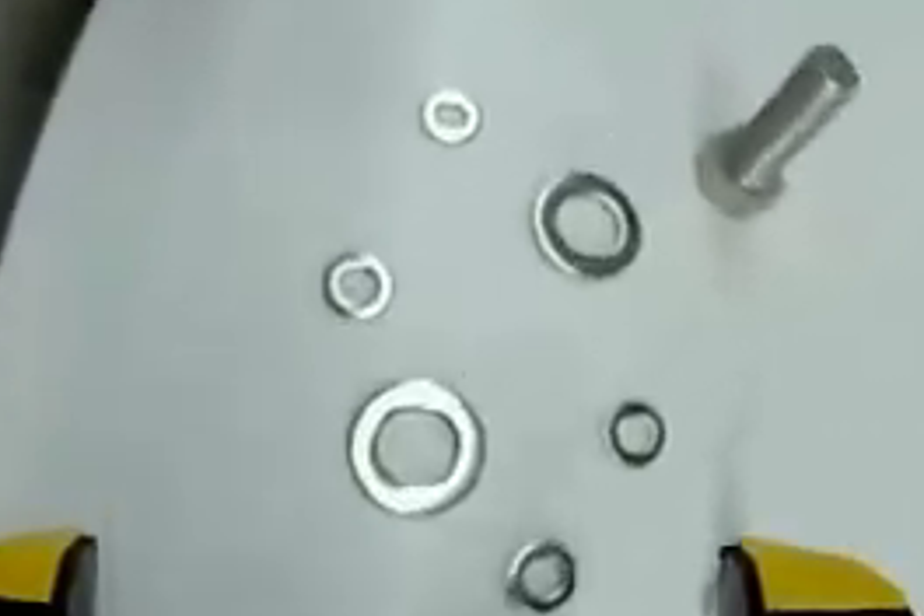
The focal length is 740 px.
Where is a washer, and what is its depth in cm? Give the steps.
Position in the image: (414, 393)
Edges: (416, 379), (416, 516)
Apparent size = 516 - 379 = 137 px
True size: about 3.7 cm
Distance = focal length * true size / apparent size = 740 * 3.7 / 137 = 20.0 cm
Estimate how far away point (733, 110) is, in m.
0.26
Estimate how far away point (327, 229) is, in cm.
21.8
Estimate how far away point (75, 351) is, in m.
0.19
